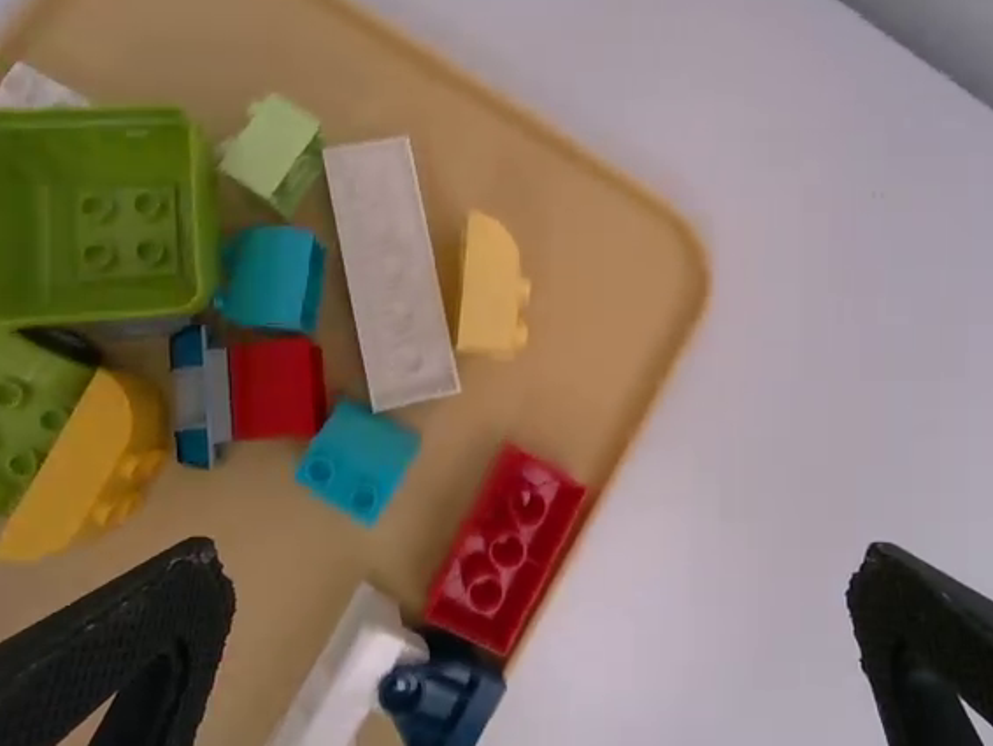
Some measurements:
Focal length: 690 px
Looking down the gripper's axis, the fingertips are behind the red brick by 11.0 cm.
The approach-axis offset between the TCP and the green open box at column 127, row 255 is 14.5 cm.
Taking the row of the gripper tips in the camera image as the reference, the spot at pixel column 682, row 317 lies above it.
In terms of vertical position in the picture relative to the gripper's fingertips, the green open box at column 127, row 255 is further up.
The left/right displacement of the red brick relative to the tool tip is 0.8 cm to the left.
